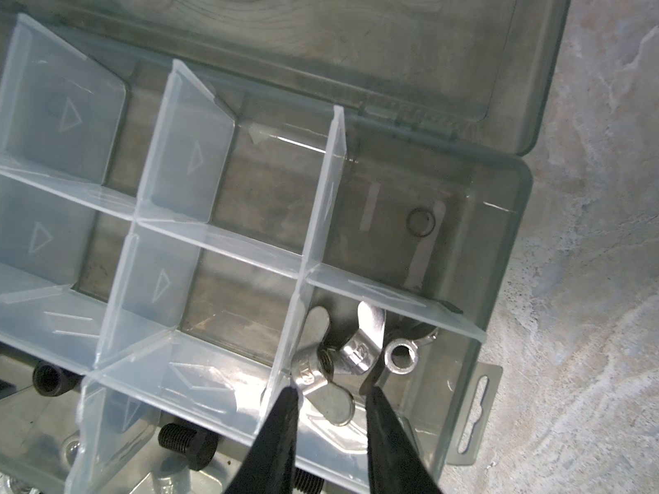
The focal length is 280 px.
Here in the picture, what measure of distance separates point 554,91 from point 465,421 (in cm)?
16.7

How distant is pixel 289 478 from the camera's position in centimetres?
7.9

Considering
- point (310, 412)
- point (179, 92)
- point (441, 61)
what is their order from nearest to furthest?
point (179, 92) → point (310, 412) → point (441, 61)

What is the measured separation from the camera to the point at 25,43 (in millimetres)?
119

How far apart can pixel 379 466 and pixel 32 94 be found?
195 mm

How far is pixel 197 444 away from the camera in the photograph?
0.505 ft

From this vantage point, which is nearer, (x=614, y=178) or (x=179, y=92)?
(x=179, y=92)

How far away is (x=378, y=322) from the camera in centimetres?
14.5

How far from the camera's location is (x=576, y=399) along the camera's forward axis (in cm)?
15.4

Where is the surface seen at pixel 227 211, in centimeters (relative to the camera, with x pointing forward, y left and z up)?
(16.7, 6.1, 2.0)

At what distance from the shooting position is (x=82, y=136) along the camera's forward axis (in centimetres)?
15.2

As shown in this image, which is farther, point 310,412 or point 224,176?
point 224,176

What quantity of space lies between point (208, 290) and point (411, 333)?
0.120 m

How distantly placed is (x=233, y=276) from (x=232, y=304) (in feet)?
0.052

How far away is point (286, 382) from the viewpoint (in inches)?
5.33

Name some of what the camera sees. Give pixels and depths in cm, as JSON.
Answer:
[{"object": "silver wing nuts", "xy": [309, 370], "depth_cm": 14.1}]

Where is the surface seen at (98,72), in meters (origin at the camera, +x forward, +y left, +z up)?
(0.150, 0.126, 0.089)

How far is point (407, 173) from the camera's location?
0.156 m
